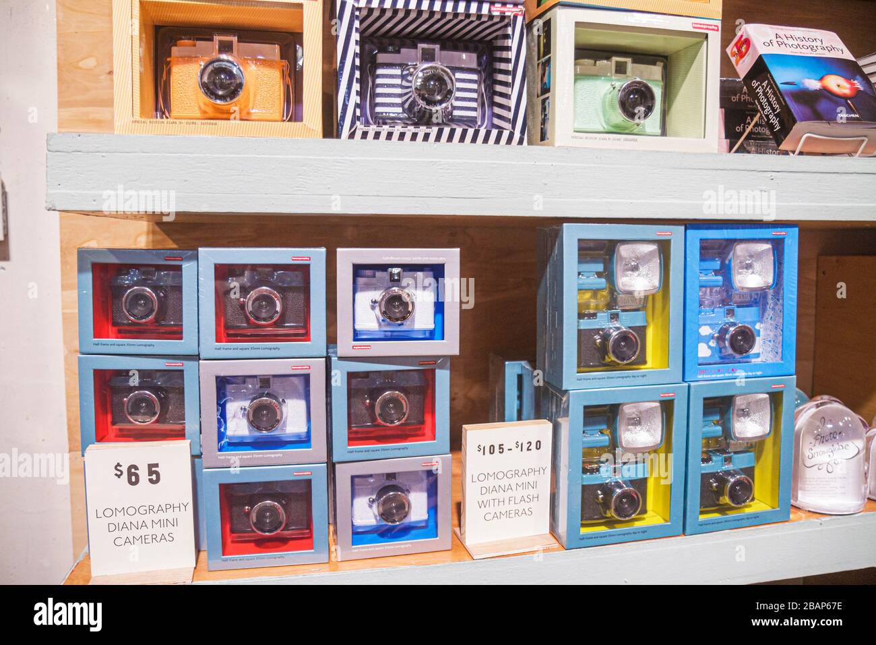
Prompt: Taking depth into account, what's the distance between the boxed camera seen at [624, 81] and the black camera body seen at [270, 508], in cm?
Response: 65.4 cm

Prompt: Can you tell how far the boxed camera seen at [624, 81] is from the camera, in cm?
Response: 108.7 cm

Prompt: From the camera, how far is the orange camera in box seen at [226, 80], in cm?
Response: 98.9 cm

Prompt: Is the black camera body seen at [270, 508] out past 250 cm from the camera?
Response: No

